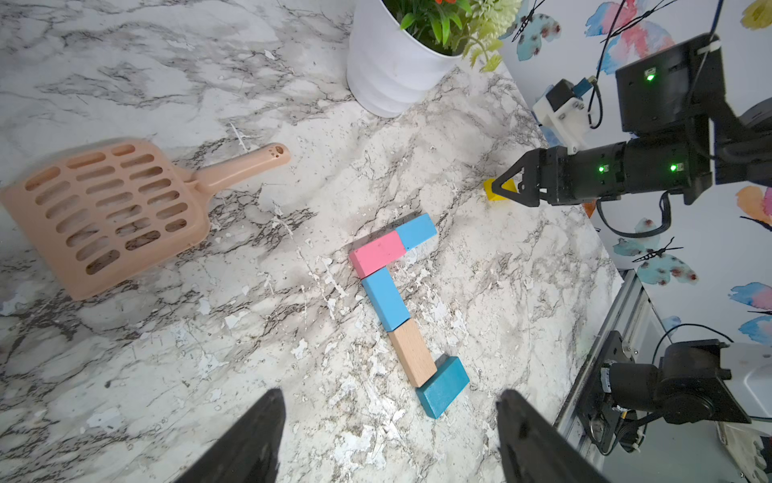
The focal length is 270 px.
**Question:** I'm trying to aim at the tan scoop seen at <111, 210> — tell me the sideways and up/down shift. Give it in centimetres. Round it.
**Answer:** left 20 centimeters and up 2 centimeters

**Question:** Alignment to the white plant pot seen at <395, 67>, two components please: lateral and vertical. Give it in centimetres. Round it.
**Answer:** right 1 centimeter and up 12 centimeters

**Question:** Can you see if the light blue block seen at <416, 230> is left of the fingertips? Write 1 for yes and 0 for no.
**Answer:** 0

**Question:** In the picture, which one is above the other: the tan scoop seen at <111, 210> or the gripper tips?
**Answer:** the tan scoop seen at <111, 210>

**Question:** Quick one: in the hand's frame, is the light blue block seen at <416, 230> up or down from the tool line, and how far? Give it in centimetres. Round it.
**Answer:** down 5 centimeters

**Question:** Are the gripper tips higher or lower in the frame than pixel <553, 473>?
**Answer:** higher

